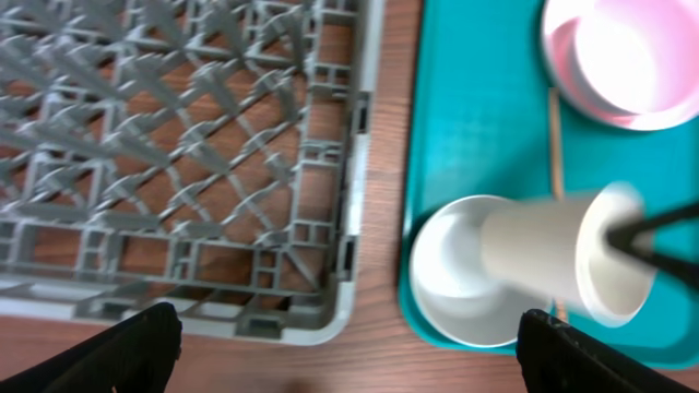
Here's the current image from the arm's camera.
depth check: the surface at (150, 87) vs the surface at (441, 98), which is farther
Probably the surface at (441, 98).

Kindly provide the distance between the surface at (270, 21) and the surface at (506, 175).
About 0.26 metres apart.

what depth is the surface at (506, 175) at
Estimated at 0.34 metres.

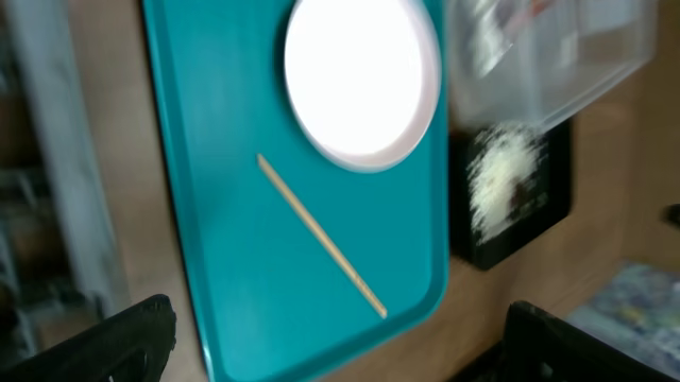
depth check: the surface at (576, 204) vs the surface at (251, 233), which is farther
Probably the surface at (576, 204).

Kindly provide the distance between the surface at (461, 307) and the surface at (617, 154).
About 0.57 metres apart.

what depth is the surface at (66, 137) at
Estimated at 0.21 metres.

